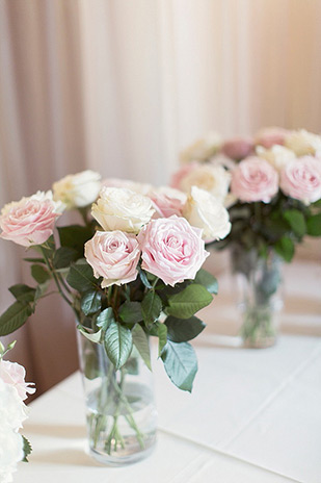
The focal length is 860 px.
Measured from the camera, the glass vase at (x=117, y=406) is 45.5in away.
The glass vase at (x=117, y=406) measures 3.7in across.
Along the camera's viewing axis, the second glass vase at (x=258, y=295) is 58.4in out.
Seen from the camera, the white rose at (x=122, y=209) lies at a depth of 40.7in.
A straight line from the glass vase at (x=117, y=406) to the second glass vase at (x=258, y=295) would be 16.5in long.
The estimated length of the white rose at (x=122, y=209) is 2.9in.
